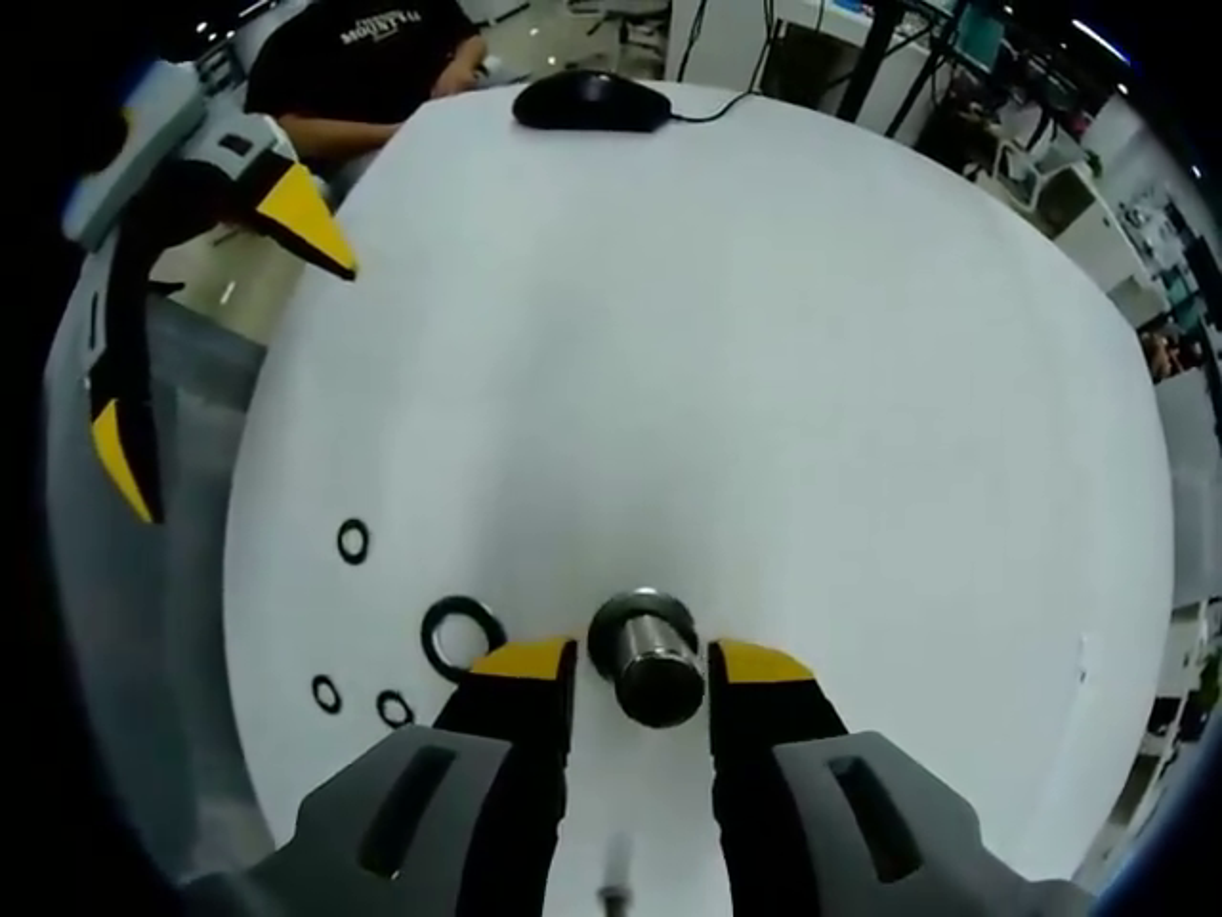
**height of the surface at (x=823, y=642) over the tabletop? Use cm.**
0.0 cm

